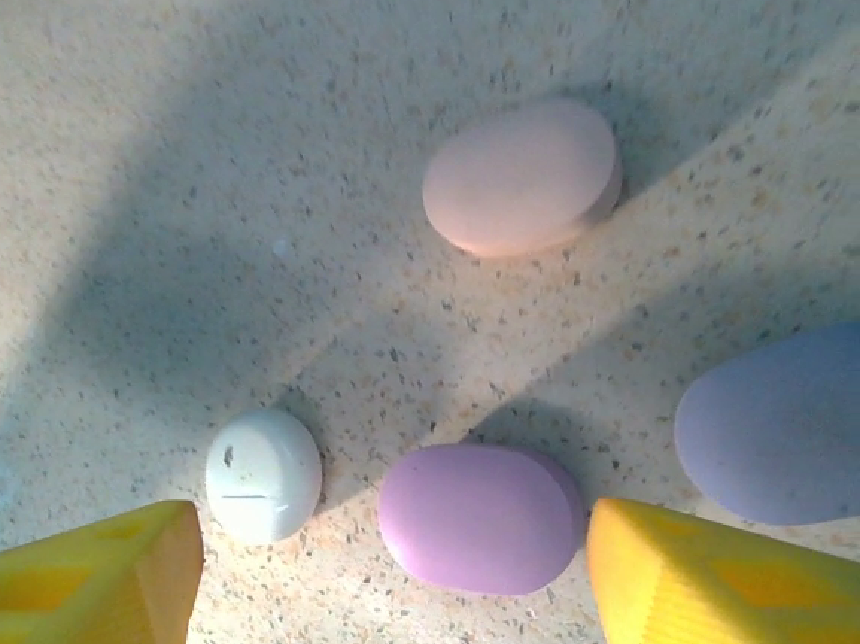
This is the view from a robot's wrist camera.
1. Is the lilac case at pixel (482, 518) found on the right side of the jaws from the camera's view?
Yes
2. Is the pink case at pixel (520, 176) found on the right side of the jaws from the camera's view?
Yes
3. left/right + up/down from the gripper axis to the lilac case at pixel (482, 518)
The alignment correction needed for the lilac case at pixel (482, 518) in the end effector's frame is 1.0 in to the right and 2.0 in down.
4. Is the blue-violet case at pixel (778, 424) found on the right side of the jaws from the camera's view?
Yes
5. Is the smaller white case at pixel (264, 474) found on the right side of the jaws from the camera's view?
No
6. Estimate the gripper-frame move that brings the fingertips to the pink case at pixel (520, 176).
The hand-frame displacement from the fingertips to the pink case at pixel (520, 176) is 1.5 in to the right, 1.3 in up and 4.1 in forward.
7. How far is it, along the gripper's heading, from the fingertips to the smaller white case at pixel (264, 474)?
About 3.6 in.
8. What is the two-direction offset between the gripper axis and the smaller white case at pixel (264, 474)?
It's 1.8 in to the left and 2.8 in down in the gripper's frame.
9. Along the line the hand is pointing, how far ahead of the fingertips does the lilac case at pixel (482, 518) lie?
Something like 2.0 in.
